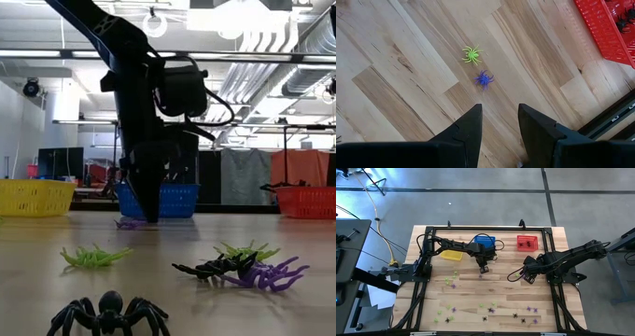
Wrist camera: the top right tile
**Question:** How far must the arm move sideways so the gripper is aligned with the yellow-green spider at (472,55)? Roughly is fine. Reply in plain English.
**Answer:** The side offset from the fingertips to the yellow-green spider at (472,55) works out to 4 centimetres to the left.

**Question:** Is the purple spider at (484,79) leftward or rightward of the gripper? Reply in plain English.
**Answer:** Relative to the end effector, the purple spider at (484,79) falls on the left.

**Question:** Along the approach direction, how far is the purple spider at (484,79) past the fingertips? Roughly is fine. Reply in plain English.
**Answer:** Along the gripper's pointing direction, the purple spider at (484,79) lies ahead of the fingertips by 14 centimetres.

